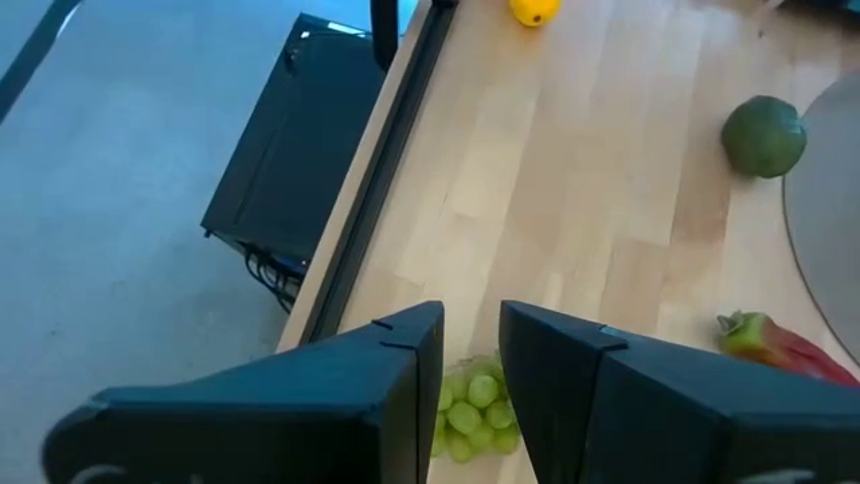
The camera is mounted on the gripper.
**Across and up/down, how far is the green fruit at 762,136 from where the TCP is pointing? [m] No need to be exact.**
right 0.27, then up 0.02

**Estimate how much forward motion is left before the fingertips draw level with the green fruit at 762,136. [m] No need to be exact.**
0.28

